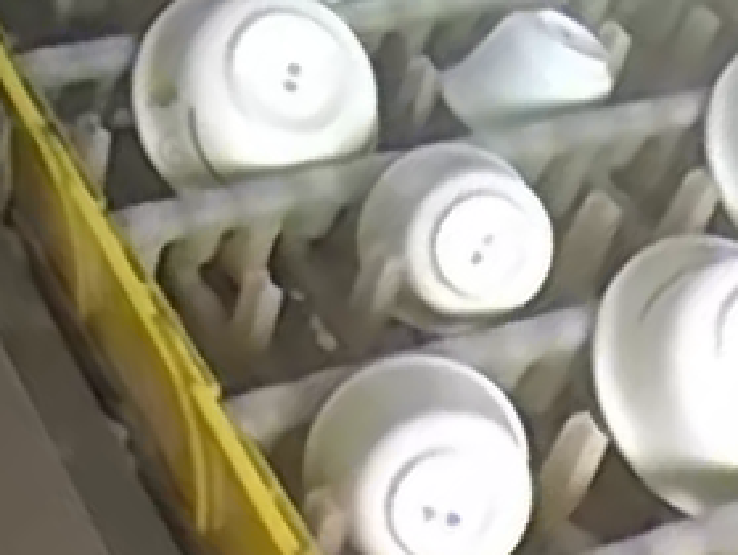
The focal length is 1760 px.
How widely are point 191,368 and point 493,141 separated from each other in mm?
242

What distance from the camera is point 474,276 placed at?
0.70 m

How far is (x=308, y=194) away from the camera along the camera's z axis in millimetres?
739

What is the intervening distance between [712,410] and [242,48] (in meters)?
0.24

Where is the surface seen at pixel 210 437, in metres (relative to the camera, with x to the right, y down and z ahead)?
(-0.052, 0.052, 0.573)

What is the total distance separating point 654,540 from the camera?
0.62 m

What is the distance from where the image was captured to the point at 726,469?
68.6cm

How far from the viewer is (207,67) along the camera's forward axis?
2.454 feet

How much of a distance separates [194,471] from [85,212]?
0.12 metres

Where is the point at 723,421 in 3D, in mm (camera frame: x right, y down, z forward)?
(134, 54, 680)

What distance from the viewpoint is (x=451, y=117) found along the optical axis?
797mm

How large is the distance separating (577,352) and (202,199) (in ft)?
0.53

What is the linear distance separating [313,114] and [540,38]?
13.2cm

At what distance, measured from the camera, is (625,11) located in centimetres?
92.4

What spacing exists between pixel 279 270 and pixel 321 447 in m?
0.16

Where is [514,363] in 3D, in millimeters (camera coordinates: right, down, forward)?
(56, 33, 687)

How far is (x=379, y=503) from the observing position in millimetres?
593

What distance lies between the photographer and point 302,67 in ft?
2.47
